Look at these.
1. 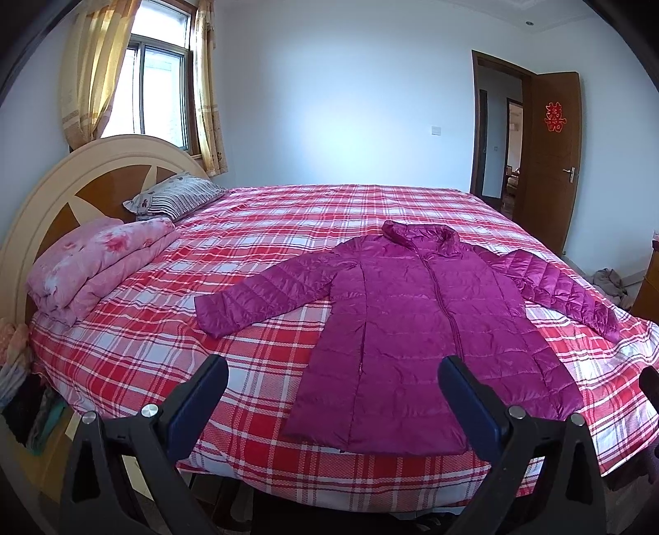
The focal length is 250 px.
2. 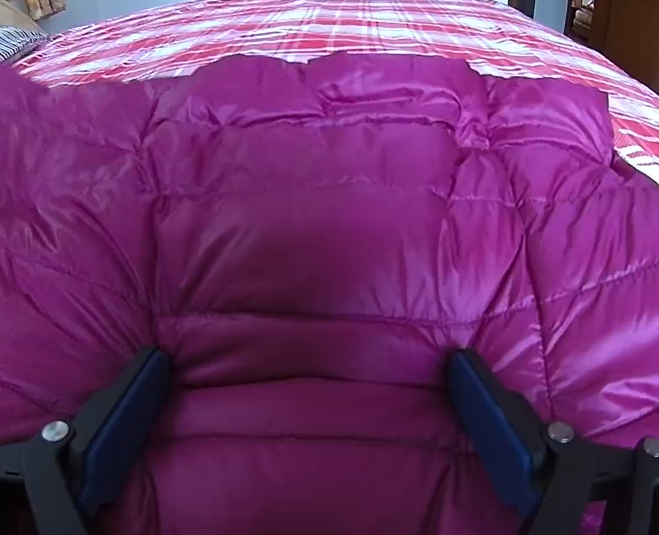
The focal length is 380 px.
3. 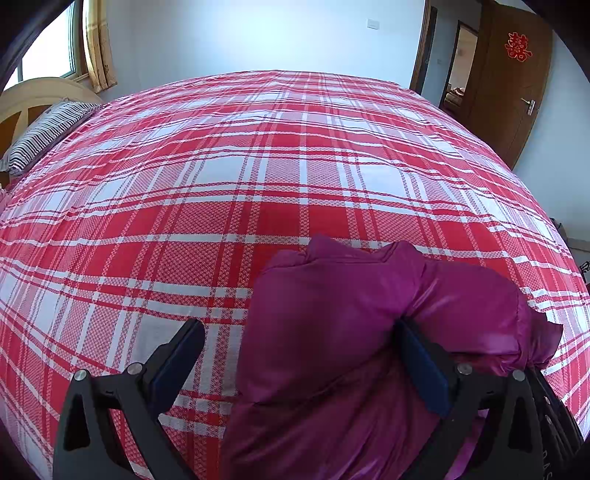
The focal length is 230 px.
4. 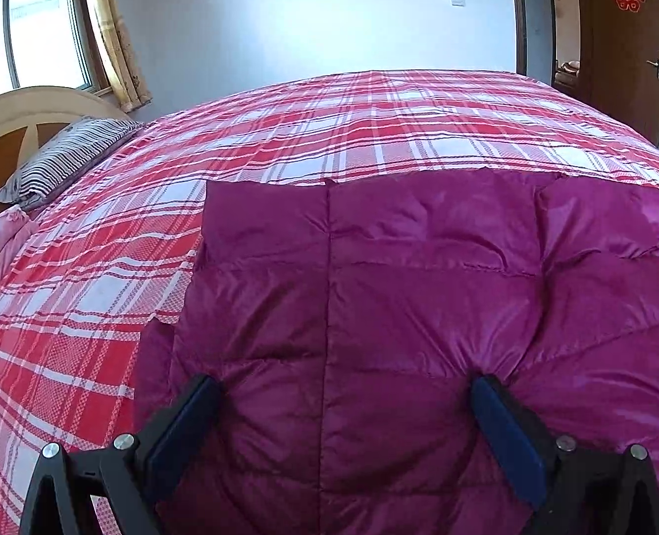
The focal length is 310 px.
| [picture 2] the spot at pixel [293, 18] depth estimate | 50.9 cm. |
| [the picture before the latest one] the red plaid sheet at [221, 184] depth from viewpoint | 18.9 cm. |
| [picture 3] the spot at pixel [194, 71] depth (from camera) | 123.9 cm. |
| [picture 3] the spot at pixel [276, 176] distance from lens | 19.7 cm. |
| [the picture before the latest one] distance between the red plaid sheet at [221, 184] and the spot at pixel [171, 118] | 30.3 cm. |
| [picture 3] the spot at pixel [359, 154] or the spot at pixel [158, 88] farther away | The spot at pixel [158, 88]. |
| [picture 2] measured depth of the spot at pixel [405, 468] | 9.1 cm. |
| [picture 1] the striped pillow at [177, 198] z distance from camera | 103.1 cm. |
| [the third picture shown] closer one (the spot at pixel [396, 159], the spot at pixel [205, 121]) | The spot at pixel [396, 159]. |
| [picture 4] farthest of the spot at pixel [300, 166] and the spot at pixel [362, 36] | The spot at pixel [362, 36]. |
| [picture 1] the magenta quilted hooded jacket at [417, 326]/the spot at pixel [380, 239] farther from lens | The spot at pixel [380, 239]. |
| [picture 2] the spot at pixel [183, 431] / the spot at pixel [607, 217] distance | 18.7 cm. |
